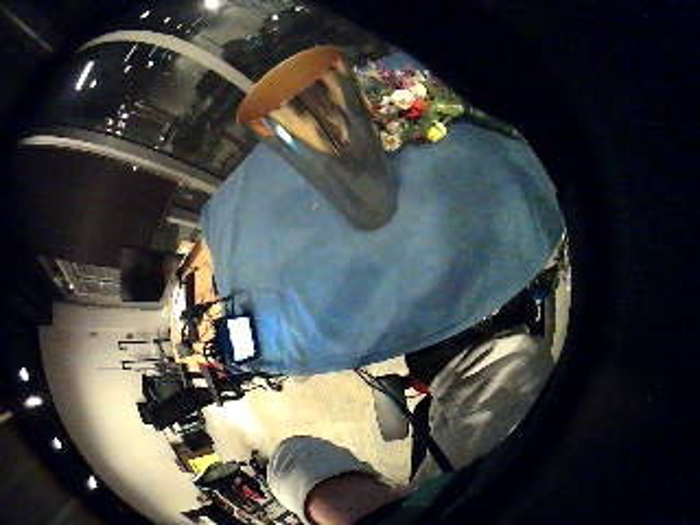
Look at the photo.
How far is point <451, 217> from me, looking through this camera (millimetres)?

Looks like 248 mm.

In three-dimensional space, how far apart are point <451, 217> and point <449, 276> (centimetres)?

Roughly 11.4 cm.

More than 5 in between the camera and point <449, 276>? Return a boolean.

True

